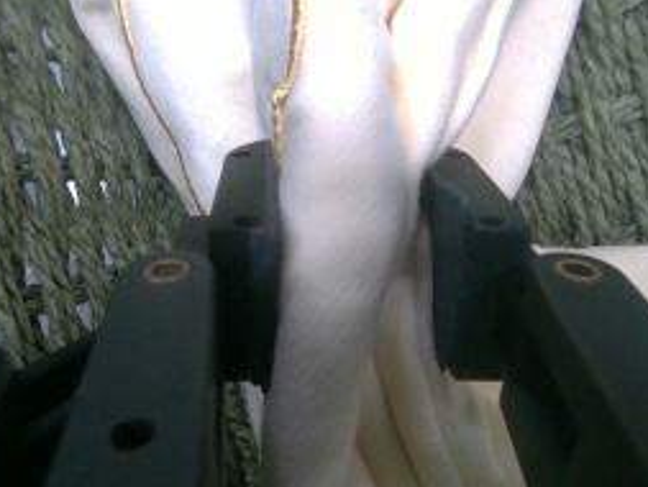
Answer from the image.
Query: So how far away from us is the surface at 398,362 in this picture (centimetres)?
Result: 9.1
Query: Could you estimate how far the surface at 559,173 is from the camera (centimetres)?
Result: 12.1
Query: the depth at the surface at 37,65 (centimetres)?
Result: 11.0
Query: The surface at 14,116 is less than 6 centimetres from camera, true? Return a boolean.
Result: False
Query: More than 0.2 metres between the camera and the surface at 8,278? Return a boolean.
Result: False
